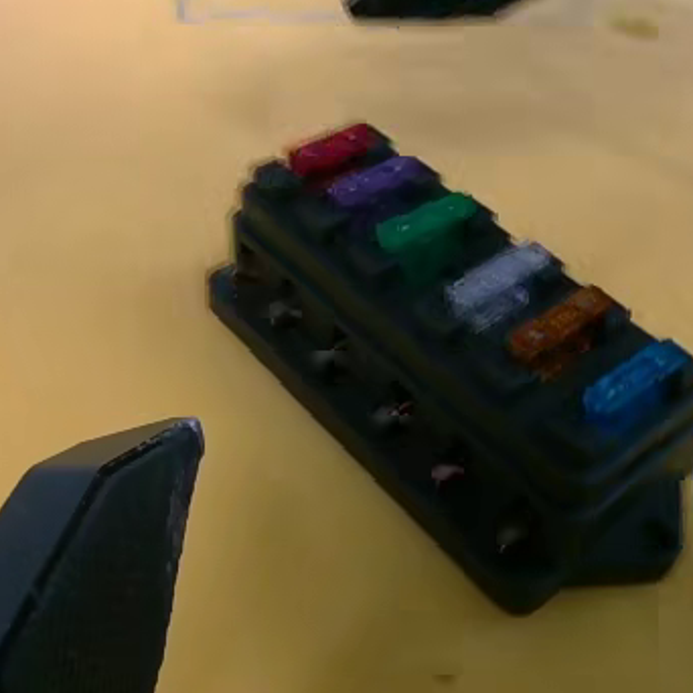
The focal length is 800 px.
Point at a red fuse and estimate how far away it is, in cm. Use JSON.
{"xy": [321, 159], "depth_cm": 15.6}
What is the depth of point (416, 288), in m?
0.140
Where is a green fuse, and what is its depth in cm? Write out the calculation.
Position in the image: (424, 236)
Endpoints: (420, 206), (445, 266)
Size in the image = sqrt((445 - 420)^2 + (266 - 206)^2) = 65 px
Actual size: about 1.2 cm
Distance = focal length * actual size / size in the image = 800 * 1.2 / 65 = 14.8 cm
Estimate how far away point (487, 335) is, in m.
0.132
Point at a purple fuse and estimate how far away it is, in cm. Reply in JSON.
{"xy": [365, 189], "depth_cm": 15.1}
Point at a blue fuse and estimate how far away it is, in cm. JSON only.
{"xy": [635, 388], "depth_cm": 12.4}
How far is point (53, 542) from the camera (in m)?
0.066
